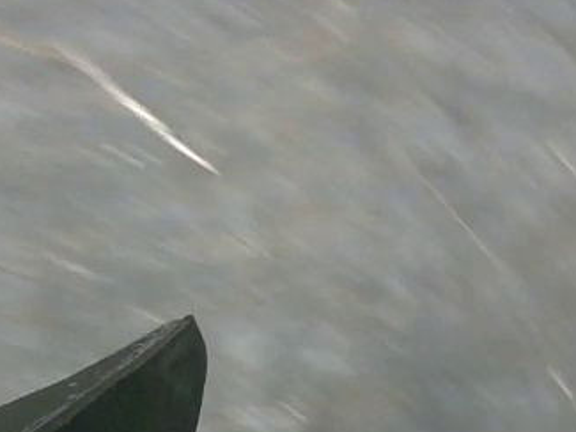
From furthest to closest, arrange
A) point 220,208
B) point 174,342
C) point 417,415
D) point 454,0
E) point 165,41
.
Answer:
1. point 454,0
2. point 165,41
3. point 220,208
4. point 417,415
5. point 174,342

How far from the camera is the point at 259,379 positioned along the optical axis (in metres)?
0.248

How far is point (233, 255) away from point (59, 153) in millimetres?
68

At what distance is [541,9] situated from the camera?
34.9cm

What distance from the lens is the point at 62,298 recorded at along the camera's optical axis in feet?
0.832

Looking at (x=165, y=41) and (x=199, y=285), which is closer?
(x=199, y=285)

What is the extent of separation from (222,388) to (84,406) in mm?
144

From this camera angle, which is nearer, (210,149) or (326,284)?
(326,284)

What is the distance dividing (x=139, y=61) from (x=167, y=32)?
1.8 cm

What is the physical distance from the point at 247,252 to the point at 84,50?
99 mm

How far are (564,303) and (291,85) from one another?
135 mm

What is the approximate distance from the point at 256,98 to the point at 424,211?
7.7 centimetres

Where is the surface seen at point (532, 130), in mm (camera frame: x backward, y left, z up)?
(-313, -103, 37)

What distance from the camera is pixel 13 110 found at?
28.4 cm

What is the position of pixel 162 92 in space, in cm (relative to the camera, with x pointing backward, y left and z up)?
(-29.6, 4.4, 4.5)

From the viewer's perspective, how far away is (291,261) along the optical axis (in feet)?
0.885

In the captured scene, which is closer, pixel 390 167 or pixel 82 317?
pixel 82 317

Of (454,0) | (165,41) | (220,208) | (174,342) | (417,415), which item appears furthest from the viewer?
(454,0)

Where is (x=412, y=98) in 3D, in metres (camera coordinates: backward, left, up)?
(-0.312, -0.051, 0.048)

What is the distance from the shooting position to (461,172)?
298 mm

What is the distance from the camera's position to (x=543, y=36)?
34.1cm

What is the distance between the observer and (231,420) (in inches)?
9.48

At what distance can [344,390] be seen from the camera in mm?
249
